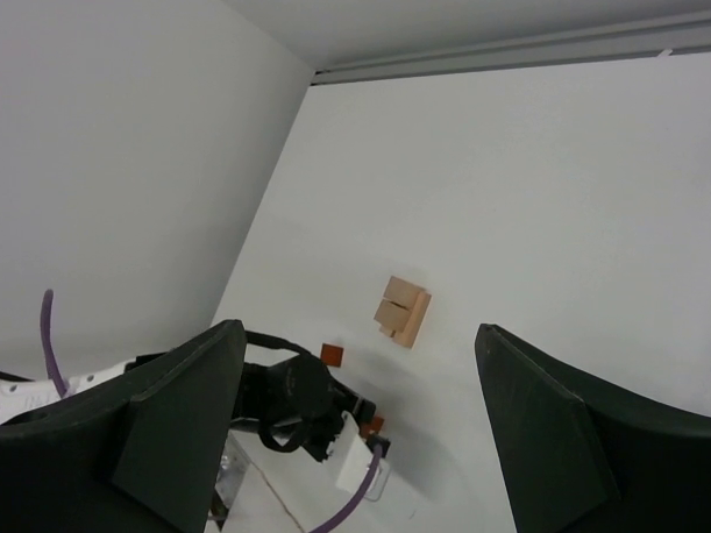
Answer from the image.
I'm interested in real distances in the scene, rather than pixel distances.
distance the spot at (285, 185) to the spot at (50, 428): 0.921 metres
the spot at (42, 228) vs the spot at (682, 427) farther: the spot at (42, 228)
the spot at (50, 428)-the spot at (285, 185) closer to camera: the spot at (50, 428)
